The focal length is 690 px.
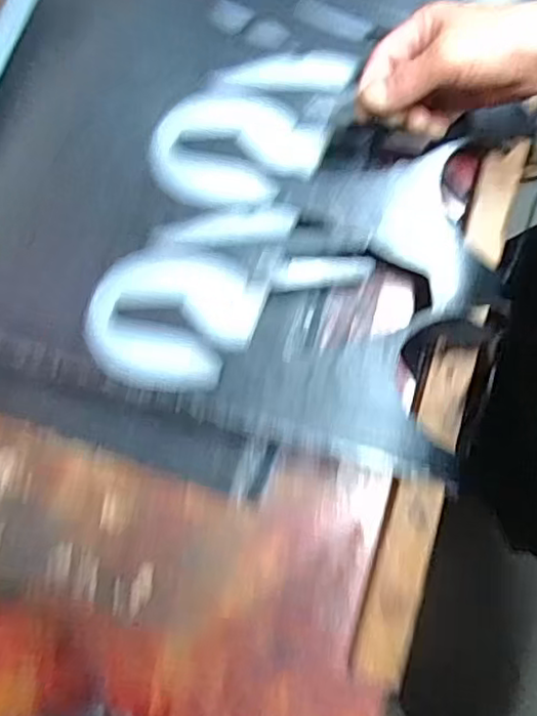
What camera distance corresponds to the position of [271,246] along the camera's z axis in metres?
0.515

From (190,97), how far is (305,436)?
0.284 meters

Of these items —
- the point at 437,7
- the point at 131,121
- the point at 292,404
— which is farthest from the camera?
the point at 131,121

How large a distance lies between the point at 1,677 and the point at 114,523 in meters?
0.116

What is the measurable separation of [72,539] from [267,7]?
1.453 ft

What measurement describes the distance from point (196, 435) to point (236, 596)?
0.120m

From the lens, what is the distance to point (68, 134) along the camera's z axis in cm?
55.0

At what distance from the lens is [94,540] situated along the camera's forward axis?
0.536 m

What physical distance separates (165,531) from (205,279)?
7.30 inches

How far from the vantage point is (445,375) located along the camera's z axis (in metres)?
0.517

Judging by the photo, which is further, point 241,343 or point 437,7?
point 241,343

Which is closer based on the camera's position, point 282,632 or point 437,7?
point 437,7

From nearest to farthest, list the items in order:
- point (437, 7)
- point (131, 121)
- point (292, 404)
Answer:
point (437, 7) < point (292, 404) < point (131, 121)

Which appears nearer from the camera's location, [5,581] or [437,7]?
[437,7]

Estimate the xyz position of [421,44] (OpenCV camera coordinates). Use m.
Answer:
(0.103, -0.212, 0.428)

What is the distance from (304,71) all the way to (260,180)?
105mm

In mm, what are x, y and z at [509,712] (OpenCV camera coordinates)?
(432, 611, 1297)

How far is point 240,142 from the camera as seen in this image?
52.8cm

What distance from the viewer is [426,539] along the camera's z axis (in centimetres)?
50.4

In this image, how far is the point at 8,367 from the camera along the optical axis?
51.3 centimetres

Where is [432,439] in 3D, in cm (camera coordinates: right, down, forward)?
(12.0, 5.6, 50.2)

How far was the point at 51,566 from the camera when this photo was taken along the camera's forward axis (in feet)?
1.756

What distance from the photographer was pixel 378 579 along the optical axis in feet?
1.683
